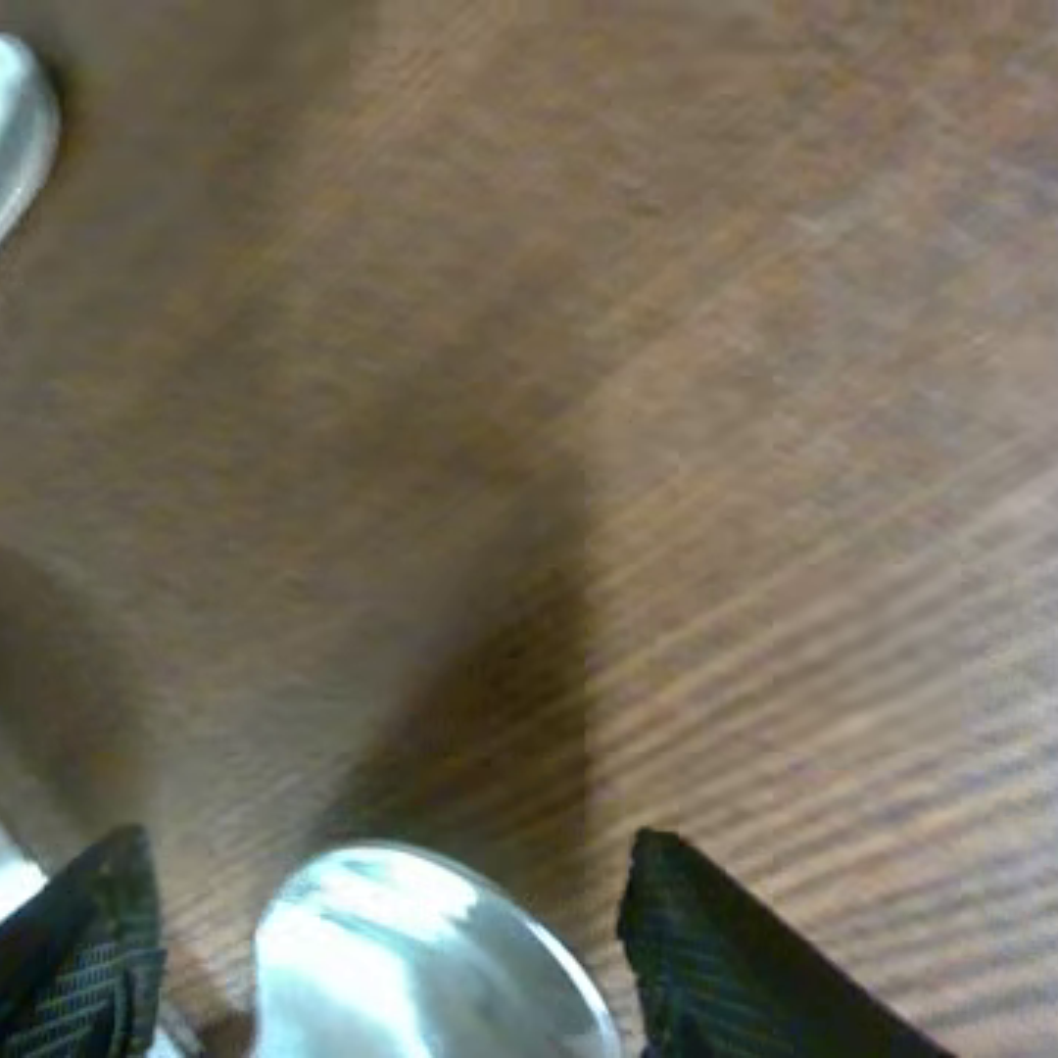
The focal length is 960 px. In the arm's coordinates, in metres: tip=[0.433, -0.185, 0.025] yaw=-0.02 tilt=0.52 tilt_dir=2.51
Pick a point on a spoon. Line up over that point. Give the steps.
Spoon: at (427, 974)
Going straight down, the gripper lands at: (482, 774)
Offset right in the image ~ -0.004 m
Offset up in the image ~ -0.026 m
Image right, in the arm's axes = (cos(yaw), sin(yaw)) = (cos(-0.02), sin(-0.02)) = (1.000, -0.020)
Image up, in the arm's axes = (-sin(yaw), cos(yaw)) = (0.020, 1.000)
Move = offset right * image right + offset up * image up = -0.004 * (1.000, -0.020) + (-0.026) * (0.020, 1.000) = (-0.005, -0.026) m
Target = tip + move = (0.433, -0.185) + (-0.005, -0.026) = (0.428, -0.211) m
Length of the move = sqrt((-0.005)**2 + (-0.026)**2) = 0.026 m
Lined up before moving (within 0.02 m)? 0.026 >= 0.02, so no
